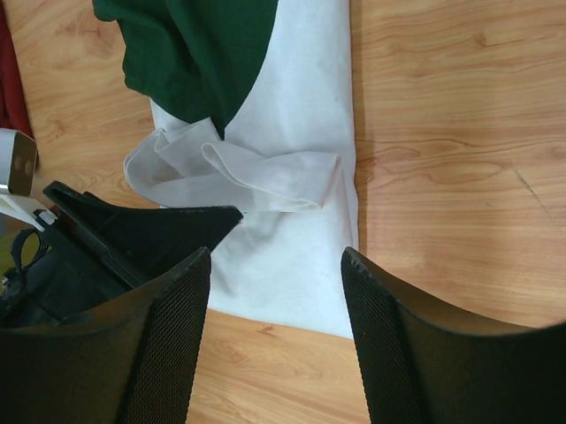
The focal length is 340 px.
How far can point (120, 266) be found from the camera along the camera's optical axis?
0.208 m

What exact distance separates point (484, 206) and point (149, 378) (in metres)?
0.232

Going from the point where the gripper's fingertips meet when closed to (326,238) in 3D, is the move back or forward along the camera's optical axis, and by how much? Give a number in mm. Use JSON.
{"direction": "forward", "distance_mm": 115}

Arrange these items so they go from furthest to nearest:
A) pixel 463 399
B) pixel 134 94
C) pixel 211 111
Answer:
pixel 134 94 > pixel 211 111 > pixel 463 399

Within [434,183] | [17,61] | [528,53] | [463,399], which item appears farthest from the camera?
[17,61]

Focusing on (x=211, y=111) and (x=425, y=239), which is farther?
(x=211, y=111)

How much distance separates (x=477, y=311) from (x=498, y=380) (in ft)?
0.774

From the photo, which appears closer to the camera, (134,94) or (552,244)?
(552,244)

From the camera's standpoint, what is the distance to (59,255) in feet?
0.722

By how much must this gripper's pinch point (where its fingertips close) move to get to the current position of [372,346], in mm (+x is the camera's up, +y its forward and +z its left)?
(-22, -44, -30)

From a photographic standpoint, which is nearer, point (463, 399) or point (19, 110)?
point (463, 399)

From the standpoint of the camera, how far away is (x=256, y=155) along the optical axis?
0.288 m

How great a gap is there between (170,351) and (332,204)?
17.8cm

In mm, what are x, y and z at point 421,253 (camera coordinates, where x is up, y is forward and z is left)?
(-33, 262, -109)

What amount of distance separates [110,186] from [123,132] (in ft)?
0.273

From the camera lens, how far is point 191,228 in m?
0.238

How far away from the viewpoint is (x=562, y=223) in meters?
0.212

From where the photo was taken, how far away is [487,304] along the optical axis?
246 mm

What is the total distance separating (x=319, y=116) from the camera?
25.5cm

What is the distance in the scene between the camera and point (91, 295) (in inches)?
8.72

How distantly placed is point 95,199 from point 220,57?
6.14 inches

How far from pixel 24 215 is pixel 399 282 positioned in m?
0.225

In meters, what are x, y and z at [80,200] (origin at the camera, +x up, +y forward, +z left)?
(0.006, 0.204, 0.119)

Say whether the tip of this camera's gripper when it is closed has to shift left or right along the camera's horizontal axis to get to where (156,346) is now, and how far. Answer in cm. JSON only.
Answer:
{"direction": "left", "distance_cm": 2.9}

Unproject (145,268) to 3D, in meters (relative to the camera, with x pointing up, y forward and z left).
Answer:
(-0.037, 0.219, 0.086)

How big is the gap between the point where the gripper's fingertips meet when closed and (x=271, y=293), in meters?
0.166

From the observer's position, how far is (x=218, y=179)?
0.300 meters
